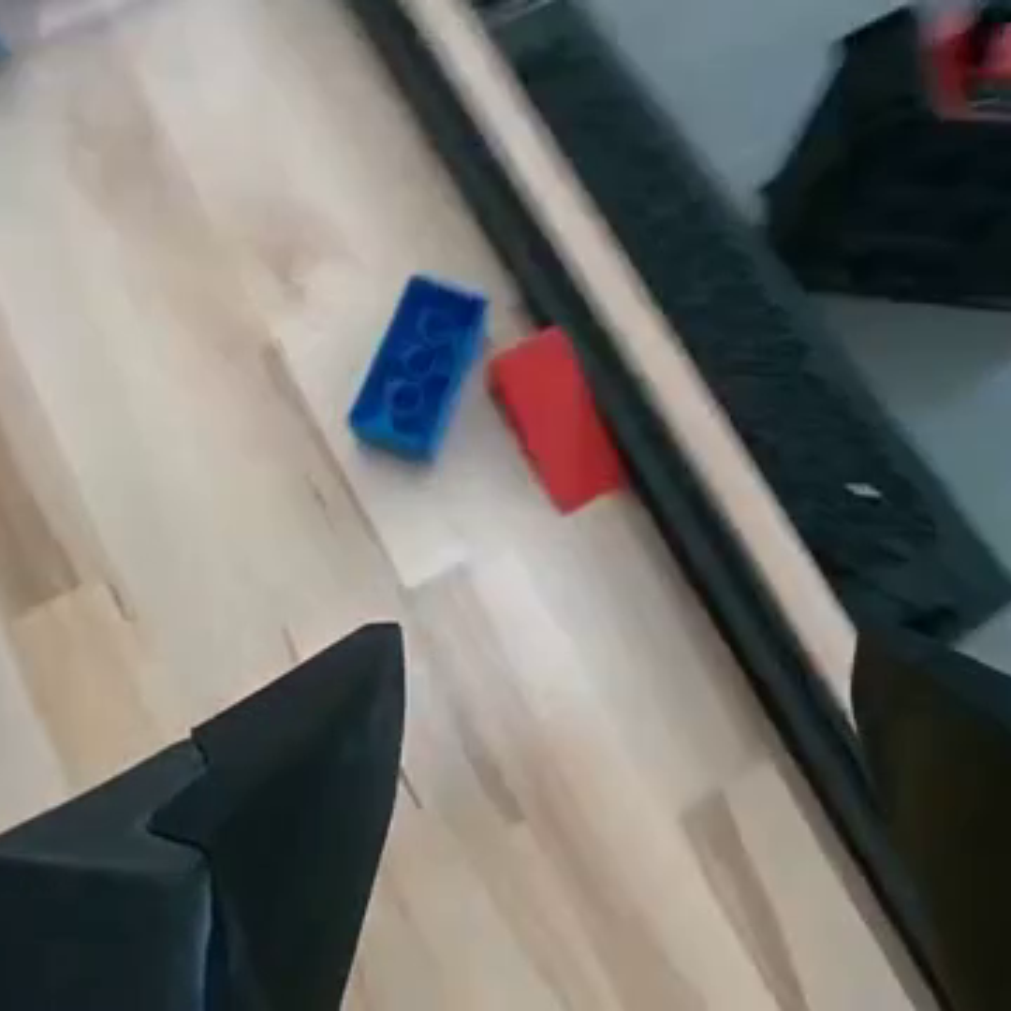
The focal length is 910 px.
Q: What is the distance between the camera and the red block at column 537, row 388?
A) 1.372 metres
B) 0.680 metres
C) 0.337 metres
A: C)
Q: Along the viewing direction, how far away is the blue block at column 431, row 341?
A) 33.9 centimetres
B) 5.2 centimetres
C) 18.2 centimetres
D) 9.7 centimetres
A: A)
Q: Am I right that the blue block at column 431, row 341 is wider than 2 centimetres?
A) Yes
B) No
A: A)
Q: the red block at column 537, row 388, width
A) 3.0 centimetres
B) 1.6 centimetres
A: A)
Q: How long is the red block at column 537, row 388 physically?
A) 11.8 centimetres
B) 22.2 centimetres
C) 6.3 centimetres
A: C)
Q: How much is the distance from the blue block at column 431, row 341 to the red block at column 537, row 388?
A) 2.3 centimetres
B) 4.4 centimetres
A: B)
